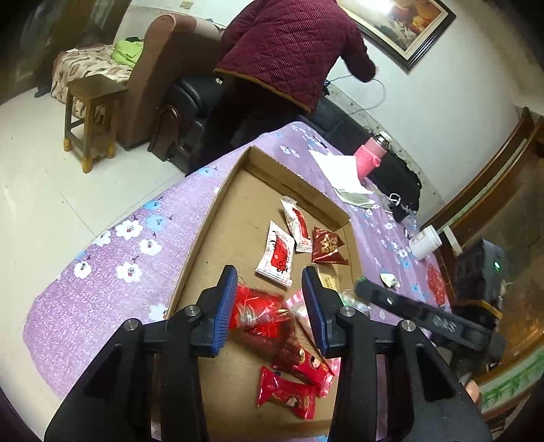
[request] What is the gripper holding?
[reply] A shiny red packet
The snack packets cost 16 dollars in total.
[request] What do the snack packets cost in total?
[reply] 16 dollars
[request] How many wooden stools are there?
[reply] There is one wooden stool.
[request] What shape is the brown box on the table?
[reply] The brown box is rectangular.
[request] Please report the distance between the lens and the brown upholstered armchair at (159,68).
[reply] 78.7 cm
